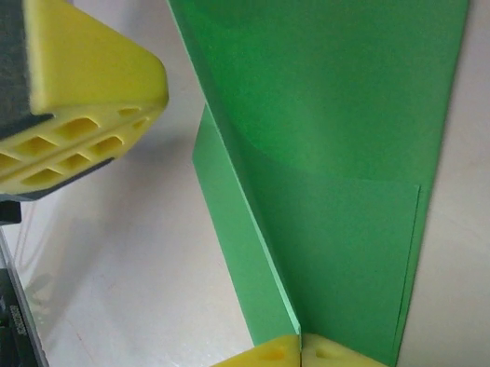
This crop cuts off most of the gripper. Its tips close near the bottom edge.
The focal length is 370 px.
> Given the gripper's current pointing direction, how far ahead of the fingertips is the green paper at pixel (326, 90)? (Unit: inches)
1.7
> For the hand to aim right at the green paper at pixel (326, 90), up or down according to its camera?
up
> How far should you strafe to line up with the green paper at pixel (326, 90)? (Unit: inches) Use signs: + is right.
+0.3
